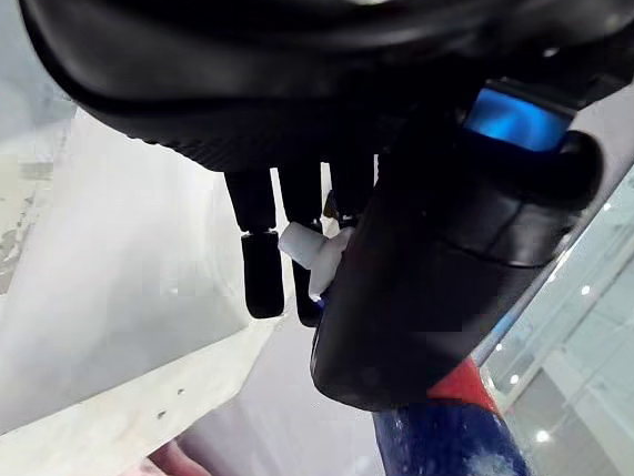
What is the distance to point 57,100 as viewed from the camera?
0.572 feet

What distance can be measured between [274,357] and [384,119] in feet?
2.06

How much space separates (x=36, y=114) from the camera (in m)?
0.17

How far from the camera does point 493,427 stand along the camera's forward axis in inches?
3.61

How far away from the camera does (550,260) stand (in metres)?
0.05

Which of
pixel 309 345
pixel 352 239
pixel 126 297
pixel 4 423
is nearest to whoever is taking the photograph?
pixel 352 239

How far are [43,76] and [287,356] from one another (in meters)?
0.55

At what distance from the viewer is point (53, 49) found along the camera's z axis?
49 millimetres

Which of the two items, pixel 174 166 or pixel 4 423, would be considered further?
pixel 174 166

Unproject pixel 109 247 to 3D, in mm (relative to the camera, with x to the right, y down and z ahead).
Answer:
(-198, 10, 333)

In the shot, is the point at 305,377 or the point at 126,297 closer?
the point at 126,297

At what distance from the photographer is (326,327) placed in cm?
7.7

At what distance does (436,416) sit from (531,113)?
0.08 m

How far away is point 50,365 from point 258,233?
0.26 metres

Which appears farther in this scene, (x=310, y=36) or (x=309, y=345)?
(x=309, y=345)

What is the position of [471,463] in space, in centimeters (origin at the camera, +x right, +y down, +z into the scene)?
(4.1, 6.0, 8.5)

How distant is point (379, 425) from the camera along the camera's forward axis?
0.10m

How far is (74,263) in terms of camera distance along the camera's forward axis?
0.30 meters

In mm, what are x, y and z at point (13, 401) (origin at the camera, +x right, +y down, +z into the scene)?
(-234, 126, 263)

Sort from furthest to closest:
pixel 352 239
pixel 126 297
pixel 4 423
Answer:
pixel 126 297 → pixel 4 423 → pixel 352 239

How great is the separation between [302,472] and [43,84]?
67.3cm

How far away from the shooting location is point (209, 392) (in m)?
0.57

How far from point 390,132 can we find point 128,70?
4.4cm
